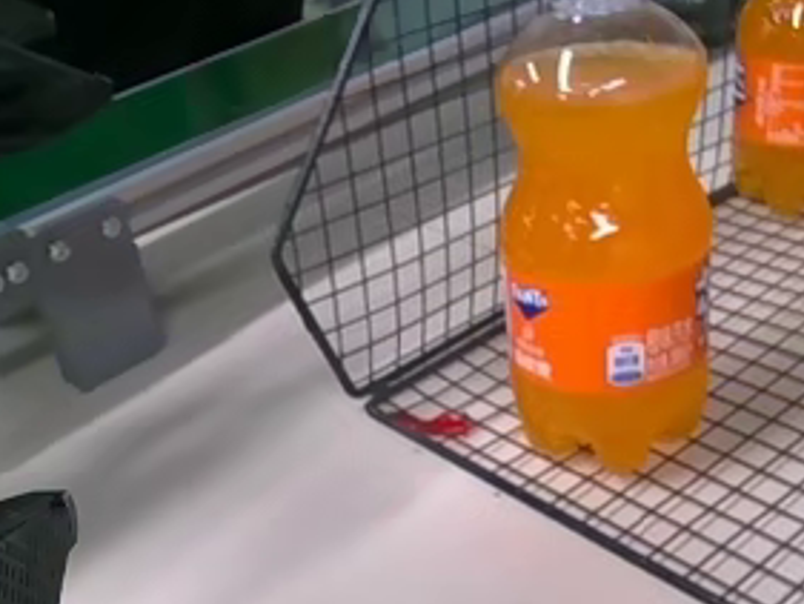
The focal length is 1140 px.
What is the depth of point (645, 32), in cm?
29.5
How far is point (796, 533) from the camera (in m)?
0.324
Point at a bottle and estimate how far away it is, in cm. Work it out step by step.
Position in the image: (605, 218)
Edges: (508, 191), (703, 184)
Span in pixels = sqrt((703 - 508)^2 + (191 - 184)^2) = 195 px
Real span: about 5.4 cm
Depth = focal length * real span / span in pixels = 1140 * 5.4 / 195 = 31.6 cm
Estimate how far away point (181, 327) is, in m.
0.477
